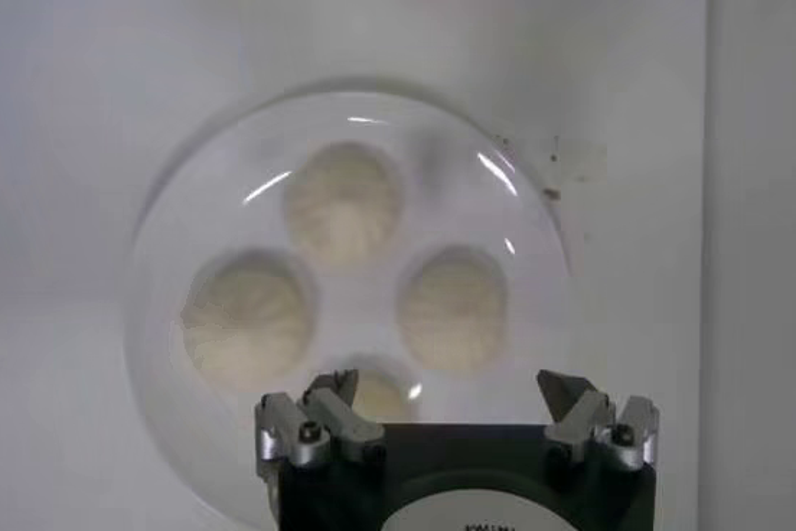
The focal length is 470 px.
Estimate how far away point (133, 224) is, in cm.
32.3
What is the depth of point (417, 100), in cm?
36.8
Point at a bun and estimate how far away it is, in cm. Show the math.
Position in the image: (343, 199)
Opposite edges: (299, 247), (385, 161)
Span in pixels = √((385 - 299)² + (247 - 161)²) = 122 px
Actual span ≈ 8.9 cm
Depth = focal length · actual span / span in pixels = 470 · 8.9 / 122 = 34.3 cm
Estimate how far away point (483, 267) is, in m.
0.375
